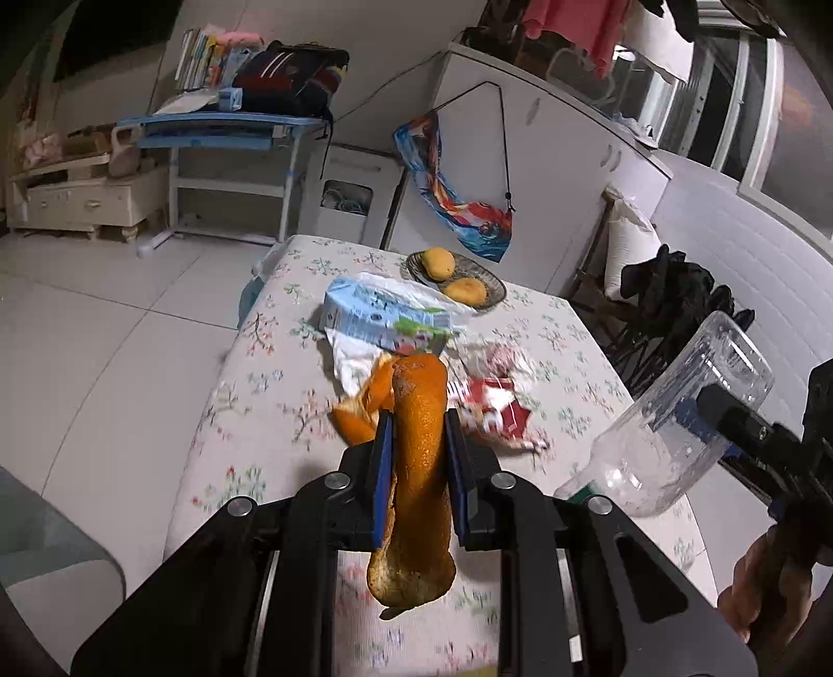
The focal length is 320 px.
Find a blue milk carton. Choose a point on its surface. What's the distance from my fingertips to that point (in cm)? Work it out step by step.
Where the fingertips would meet: at (413, 422), depth: about 13.1 cm
Blue milk carton: at (360, 311), depth: about 28.6 cm
Forward = object depth - fingertip depth = 28.6 - 13.1 = 15.5 cm
Right of the fingertips: about -4.9 cm
Down from the fingertips: about -5.9 cm
Distance = sqrt(forward^2 + right^2 + down^2) = sqrt(15.5^2 + (-4.9)^2 + (-5.9)^2) = 17.3 cm
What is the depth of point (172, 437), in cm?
53.8
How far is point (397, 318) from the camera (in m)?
0.30
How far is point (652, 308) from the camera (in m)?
0.92
